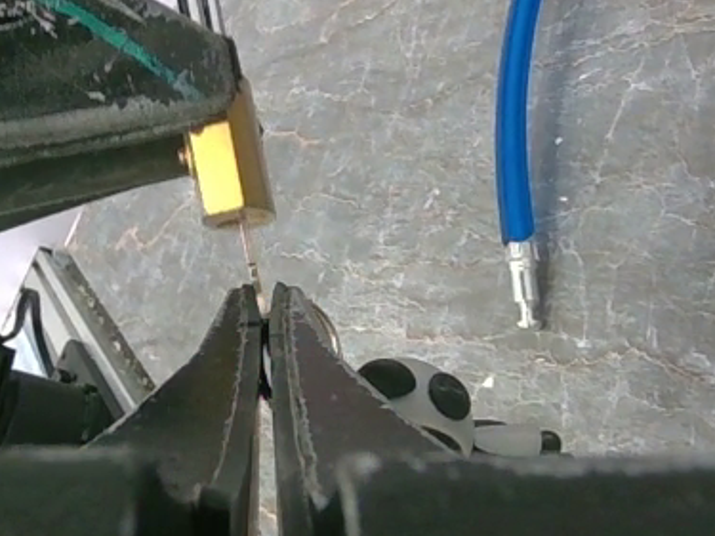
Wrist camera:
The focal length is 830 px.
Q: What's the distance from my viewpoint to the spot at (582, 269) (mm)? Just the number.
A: 300
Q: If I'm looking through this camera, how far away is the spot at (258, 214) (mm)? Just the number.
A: 144
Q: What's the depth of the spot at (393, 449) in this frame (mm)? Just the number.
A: 80
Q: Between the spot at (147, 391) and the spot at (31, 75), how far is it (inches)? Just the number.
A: 17.0
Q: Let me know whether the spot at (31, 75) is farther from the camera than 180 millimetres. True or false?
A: False.
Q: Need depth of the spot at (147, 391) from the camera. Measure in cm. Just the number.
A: 53.6
